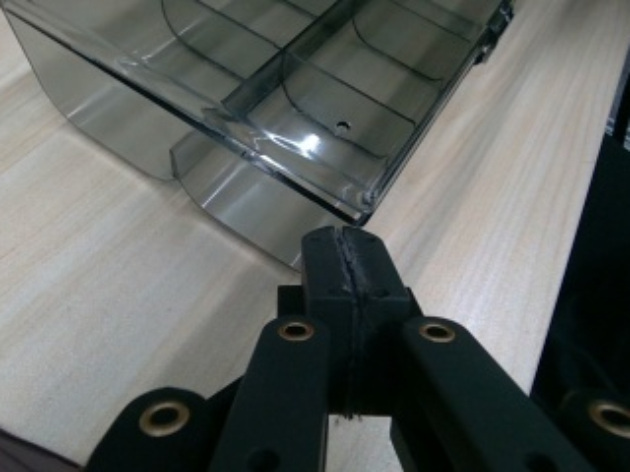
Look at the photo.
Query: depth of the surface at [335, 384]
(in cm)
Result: 7.7 cm
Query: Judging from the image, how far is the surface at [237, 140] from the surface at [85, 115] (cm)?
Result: 7.9 cm
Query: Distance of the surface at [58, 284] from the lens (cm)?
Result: 13.0 cm
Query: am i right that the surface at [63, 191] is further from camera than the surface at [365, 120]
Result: no
